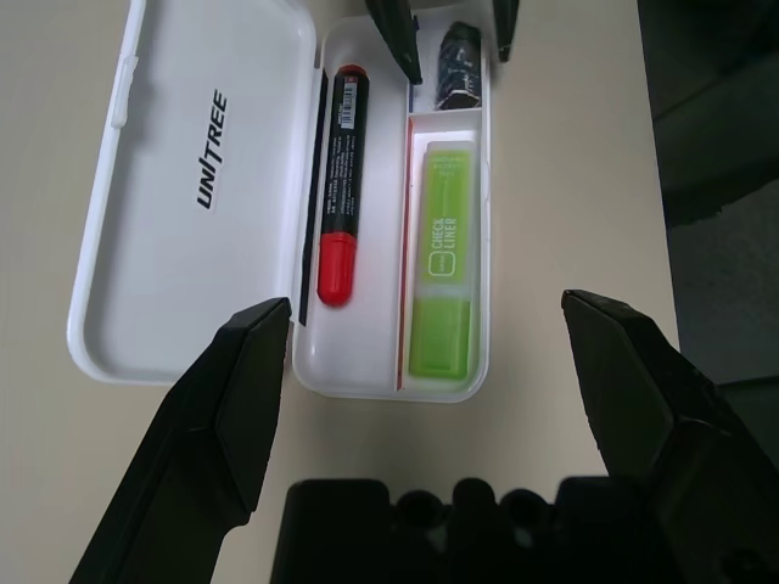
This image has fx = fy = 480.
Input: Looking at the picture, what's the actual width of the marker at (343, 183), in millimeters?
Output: 17 mm.
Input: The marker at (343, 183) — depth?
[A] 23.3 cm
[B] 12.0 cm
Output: A
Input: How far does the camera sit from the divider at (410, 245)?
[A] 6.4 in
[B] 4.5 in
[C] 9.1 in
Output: C
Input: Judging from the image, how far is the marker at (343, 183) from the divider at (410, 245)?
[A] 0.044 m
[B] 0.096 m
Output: A
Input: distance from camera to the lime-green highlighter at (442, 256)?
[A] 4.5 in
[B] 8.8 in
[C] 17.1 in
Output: B
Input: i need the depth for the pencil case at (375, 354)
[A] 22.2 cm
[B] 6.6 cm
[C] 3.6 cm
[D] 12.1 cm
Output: A
